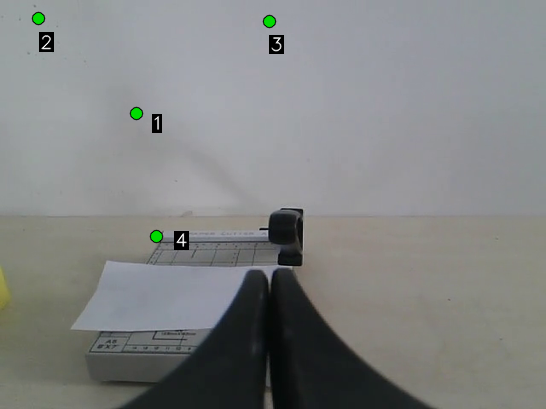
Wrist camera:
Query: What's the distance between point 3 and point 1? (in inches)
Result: 9.8
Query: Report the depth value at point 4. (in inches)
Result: 26.0
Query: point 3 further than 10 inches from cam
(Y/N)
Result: Y
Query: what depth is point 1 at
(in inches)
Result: 26.0
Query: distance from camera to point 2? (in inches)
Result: 24.4
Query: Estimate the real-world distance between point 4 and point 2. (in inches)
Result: 14.3
